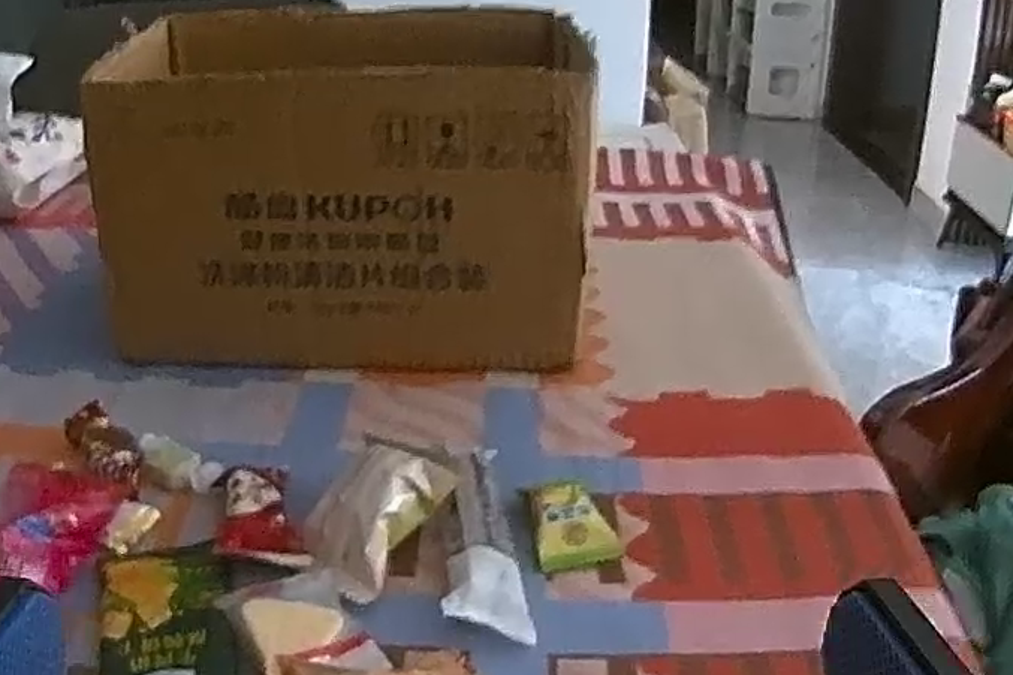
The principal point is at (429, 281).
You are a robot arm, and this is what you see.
Where would the snacks be in the camera's coordinate system (x right, y up, z backward)? Give x, y, z in centimeters.
-5.4, -9.6, -29.5
